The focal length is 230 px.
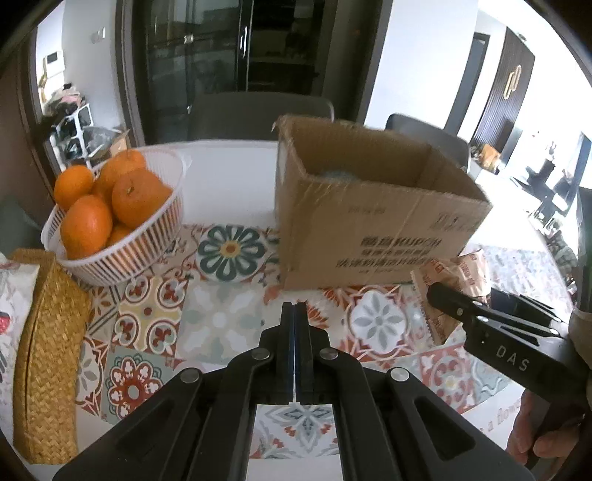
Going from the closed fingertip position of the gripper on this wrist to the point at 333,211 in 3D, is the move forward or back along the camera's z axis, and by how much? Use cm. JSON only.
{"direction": "forward", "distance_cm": 4.1}

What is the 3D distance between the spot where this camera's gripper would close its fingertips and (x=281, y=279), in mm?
131

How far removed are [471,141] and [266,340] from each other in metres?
3.098

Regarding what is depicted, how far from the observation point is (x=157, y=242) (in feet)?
0.827

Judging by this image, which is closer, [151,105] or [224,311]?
[224,311]

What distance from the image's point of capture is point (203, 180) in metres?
0.389

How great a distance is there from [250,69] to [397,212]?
3.176 m

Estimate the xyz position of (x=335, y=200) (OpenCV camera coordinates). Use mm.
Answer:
(31, -38, 163)

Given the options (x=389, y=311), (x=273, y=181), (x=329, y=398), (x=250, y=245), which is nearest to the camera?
(x=329, y=398)

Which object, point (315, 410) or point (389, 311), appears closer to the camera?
point (315, 410)

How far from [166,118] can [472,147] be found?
3092 mm

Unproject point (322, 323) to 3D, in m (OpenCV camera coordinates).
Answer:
(0.033, 0.081, 0.247)

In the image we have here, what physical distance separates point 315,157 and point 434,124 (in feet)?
4.866

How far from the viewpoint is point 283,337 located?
0.091 metres

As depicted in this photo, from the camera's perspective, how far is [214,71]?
0.987 m

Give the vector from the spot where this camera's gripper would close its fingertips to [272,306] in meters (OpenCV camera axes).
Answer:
(-0.023, 0.028, 0.124)

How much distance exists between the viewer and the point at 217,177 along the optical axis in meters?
0.398

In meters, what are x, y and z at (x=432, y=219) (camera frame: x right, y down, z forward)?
(0.133, -0.030, 0.187)

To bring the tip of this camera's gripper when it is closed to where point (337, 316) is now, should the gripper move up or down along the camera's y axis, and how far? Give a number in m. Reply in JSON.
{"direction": "down", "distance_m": 0.040}

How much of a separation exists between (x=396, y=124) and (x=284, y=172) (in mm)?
544

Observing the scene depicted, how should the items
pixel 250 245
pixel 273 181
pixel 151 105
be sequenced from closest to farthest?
pixel 250 245
pixel 273 181
pixel 151 105

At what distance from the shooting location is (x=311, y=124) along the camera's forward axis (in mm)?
245

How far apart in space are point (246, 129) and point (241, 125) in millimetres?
15

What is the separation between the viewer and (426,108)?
1077 mm

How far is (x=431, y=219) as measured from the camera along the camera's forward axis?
0.186 meters

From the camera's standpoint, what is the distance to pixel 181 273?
266mm

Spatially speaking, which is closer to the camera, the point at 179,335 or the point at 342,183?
the point at 342,183
